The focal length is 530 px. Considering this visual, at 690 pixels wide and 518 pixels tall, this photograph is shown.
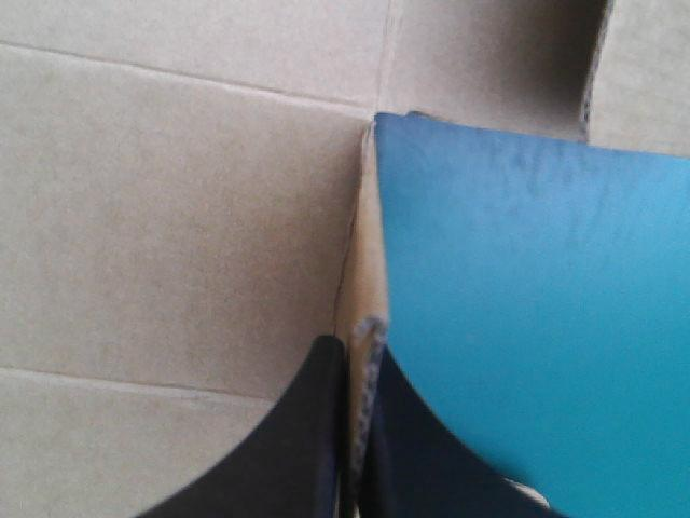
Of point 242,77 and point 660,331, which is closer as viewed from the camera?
point 242,77

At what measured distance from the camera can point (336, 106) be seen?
16.4 centimetres

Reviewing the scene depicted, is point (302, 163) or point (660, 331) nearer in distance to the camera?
point (302, 163)

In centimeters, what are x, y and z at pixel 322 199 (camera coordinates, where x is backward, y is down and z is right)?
(-17.1, -1.1, -0.7)

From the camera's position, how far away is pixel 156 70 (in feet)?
0.514

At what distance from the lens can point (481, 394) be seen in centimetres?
19.6

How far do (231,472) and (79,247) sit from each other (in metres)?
0.124

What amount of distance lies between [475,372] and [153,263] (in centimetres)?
11.8

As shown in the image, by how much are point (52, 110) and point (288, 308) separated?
0.306 feet

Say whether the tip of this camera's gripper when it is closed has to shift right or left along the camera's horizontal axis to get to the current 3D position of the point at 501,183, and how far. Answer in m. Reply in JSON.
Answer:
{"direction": "right", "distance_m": 0.050}

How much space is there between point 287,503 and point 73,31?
0.474ft

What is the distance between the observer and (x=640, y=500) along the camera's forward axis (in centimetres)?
21.7

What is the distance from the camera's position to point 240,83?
0.160m

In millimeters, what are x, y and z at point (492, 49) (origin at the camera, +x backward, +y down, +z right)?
(-163, -56, 45)

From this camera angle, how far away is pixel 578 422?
203 mm

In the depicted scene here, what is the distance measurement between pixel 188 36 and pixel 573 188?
0.425 feet

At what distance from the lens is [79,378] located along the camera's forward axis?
0.589 ft

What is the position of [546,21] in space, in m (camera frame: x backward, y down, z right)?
(-0.162, -0.064, 0.061)

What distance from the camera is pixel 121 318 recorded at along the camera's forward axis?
17.5 centimetres

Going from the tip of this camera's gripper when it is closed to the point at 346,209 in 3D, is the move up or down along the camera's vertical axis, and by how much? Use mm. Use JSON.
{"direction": "up", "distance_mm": 40}

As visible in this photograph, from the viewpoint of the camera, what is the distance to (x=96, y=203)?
16.5 centimetres

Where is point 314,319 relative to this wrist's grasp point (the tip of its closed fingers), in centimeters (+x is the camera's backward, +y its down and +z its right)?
(-6.0, -0.3, -1.1)

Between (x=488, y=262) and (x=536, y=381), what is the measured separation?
0.051 m

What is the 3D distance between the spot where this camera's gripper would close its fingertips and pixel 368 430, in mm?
40
